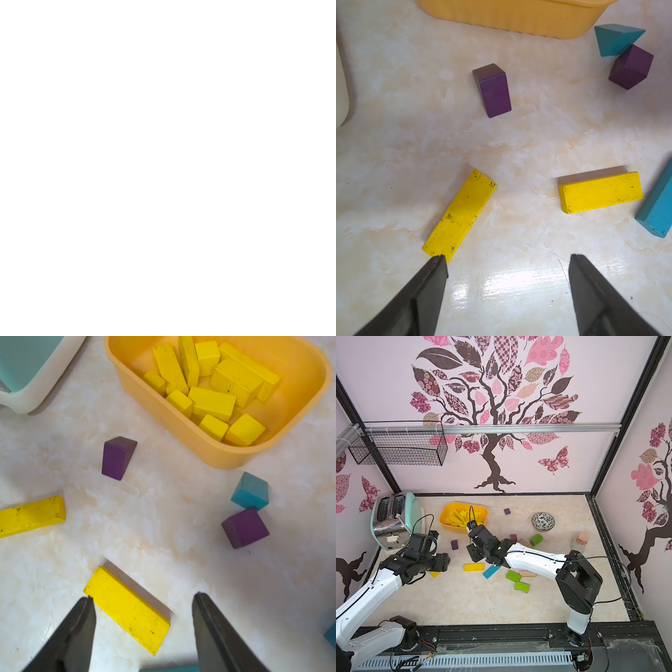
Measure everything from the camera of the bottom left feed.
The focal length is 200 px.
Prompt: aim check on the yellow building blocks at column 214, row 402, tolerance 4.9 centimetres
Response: No

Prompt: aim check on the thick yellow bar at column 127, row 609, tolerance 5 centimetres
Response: No

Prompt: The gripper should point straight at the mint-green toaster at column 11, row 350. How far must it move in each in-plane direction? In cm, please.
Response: Left: 16.4 centimetres, up: 12.0 centimetres

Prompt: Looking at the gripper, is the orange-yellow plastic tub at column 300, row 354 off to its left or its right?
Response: Right

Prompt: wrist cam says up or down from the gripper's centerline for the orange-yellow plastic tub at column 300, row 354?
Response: Up

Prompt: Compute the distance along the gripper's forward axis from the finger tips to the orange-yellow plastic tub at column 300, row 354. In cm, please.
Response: Around 21.1 centimetres

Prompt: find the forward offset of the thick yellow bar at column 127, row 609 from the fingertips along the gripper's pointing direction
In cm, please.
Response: Around 7.0 centimetres

